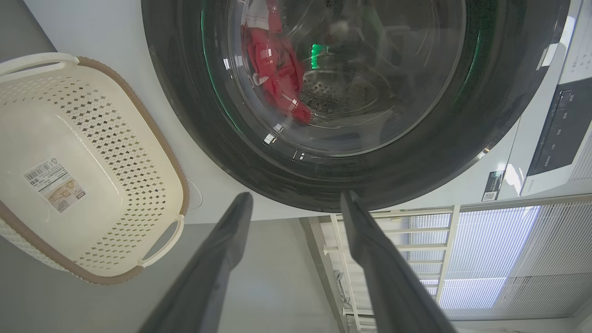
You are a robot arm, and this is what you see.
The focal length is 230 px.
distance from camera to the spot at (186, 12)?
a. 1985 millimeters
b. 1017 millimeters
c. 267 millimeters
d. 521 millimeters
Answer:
c
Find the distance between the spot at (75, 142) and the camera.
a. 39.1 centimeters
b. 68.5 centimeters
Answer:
a
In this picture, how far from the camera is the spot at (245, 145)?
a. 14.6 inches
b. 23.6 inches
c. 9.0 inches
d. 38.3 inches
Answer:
a
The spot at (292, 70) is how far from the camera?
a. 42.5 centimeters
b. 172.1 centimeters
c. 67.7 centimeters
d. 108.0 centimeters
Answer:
a
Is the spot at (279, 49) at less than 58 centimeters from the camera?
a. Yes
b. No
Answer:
a
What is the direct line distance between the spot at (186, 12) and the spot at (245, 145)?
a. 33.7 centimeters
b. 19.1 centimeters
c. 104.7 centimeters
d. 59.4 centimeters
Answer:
b
